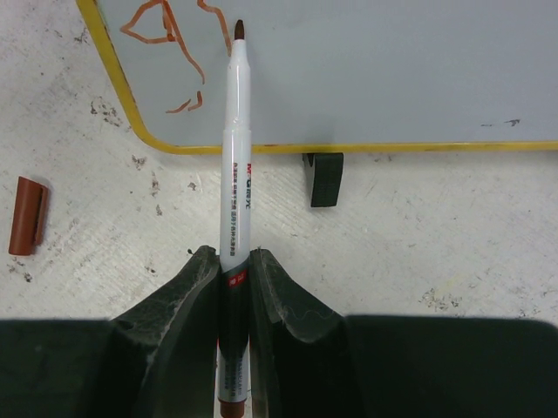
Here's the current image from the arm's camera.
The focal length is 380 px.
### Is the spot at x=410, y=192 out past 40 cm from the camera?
No

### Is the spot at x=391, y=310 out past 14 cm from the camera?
Yes

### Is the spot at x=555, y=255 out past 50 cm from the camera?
No

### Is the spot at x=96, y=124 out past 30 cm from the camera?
No

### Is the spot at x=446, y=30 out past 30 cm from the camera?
No

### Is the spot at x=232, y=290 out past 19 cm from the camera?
No

